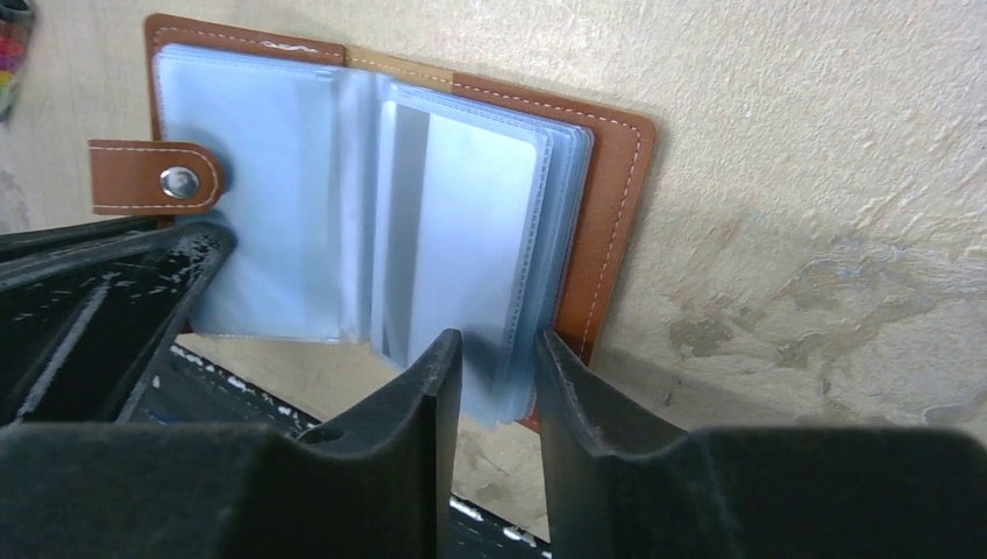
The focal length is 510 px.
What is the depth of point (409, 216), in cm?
15.5
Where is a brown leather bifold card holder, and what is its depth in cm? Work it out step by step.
Location: (419, 189)
Opposite edges: (120, 140), (614, 284)
Span in the image = sqrt((614 - 120)^2 + (284 - 140)^2) = 515 px
True span ≈ 14.7 cm
Depth = focal length * true span / span in the image = 510 * 14.7 / 515 = 14.6 cm
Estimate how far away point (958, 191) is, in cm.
9.9
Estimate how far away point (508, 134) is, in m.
0.13
